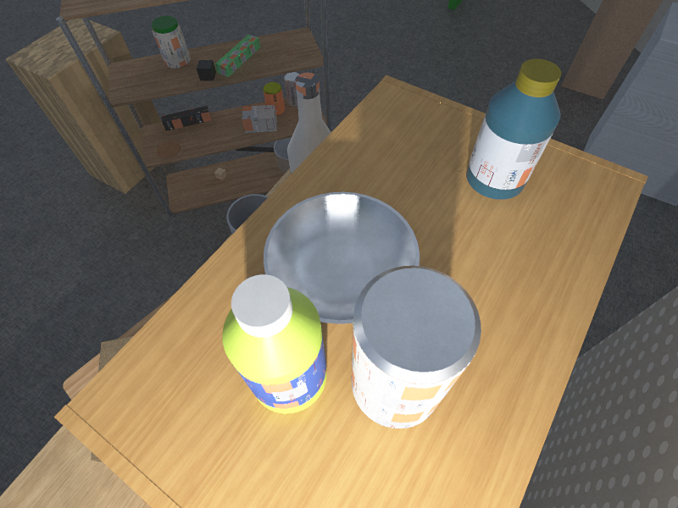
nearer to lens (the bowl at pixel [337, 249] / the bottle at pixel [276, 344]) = bottle
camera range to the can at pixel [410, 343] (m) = 0.213
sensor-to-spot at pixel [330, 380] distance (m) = 0.325
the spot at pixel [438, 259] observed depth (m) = 0.381
